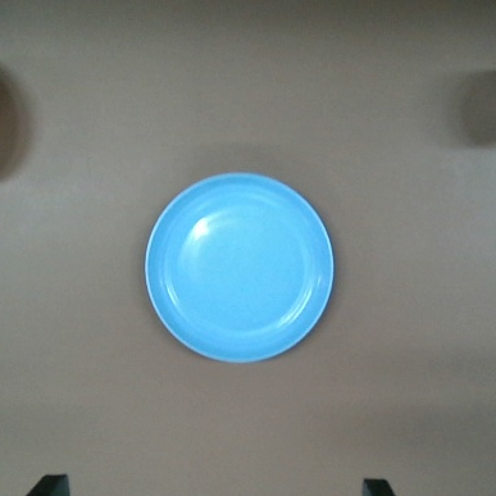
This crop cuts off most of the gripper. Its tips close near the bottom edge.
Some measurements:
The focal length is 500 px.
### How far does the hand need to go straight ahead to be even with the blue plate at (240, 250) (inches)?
approx. 15.2 inches

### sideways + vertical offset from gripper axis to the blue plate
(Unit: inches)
0.0 inches right and 3.1 inches up

